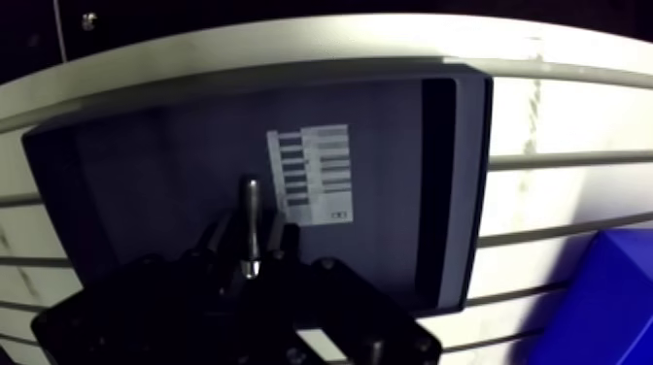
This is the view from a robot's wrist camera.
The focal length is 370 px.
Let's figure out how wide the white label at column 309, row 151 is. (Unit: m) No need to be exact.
0.04 m
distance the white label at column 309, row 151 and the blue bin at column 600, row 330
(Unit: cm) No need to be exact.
22 cm
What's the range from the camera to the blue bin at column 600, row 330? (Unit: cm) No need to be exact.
18 cm
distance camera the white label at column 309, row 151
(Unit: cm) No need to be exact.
17 cm
